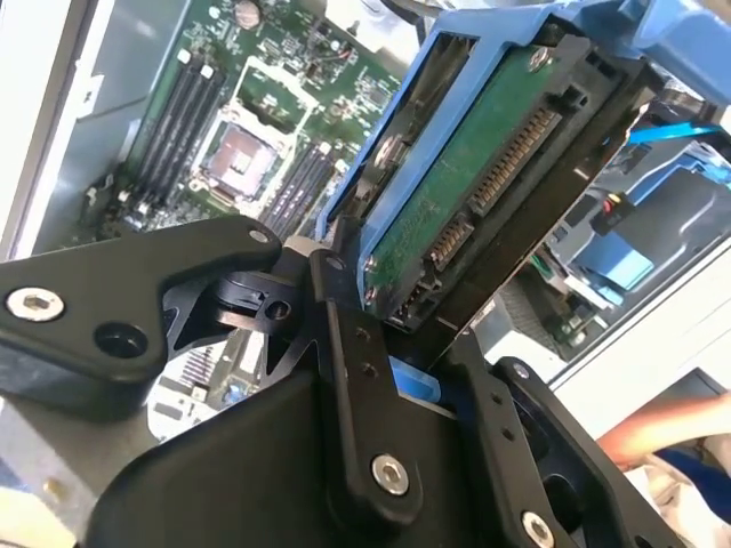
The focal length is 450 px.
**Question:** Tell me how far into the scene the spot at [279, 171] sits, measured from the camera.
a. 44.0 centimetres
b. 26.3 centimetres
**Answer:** a.

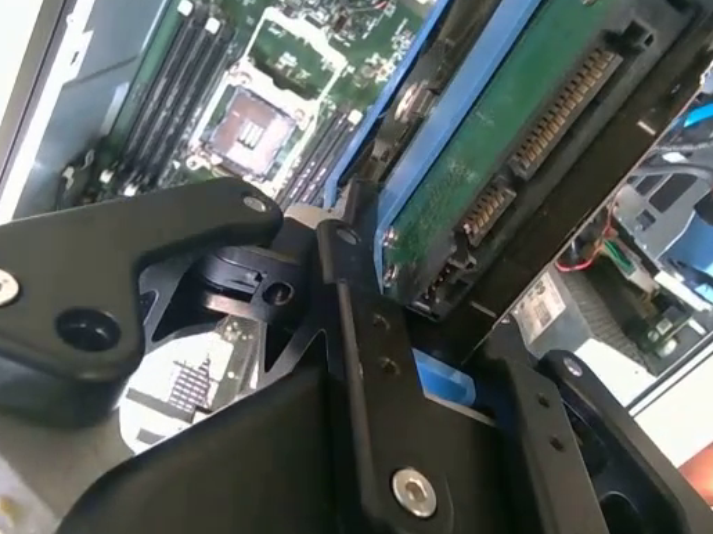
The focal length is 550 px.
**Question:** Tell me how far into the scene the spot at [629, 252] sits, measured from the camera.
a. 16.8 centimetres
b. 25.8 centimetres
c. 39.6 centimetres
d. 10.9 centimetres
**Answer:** c.

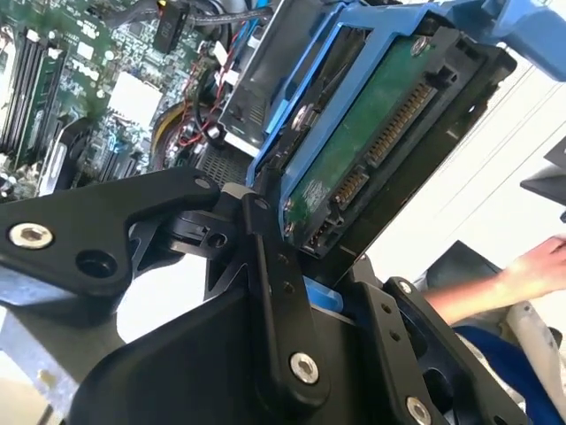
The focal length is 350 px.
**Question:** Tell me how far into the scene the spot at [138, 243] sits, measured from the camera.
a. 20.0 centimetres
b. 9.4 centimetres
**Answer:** b.

